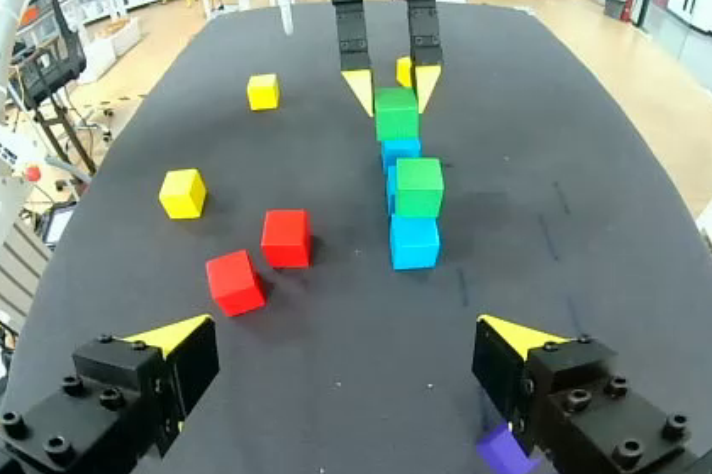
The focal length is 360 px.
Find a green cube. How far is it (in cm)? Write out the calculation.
Location: (421, 187)
Endpoints: (419, 158), (419, 217)
Span in the image = 217 - 158 = 59 px
Actual span ~ 4.0 cm
Distance = focal length * actual span / span in the image = 360 * 4.0 / 59 = 24.4 cm
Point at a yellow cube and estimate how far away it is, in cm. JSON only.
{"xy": [183, 192], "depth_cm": 27.1}
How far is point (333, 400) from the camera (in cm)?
19.3
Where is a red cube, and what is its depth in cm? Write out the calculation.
Location: (285, 237)
Endpoints: (285, 210), (285, 266)
Span in the image = 266 - 210 = 56 px
Actual span ~ 4.0 cm
Distance = focal length * actual span / span in the image = 360 * 4.0 / 56 = 25.7 cm
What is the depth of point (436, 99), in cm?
40.1
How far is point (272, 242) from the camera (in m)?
0.237
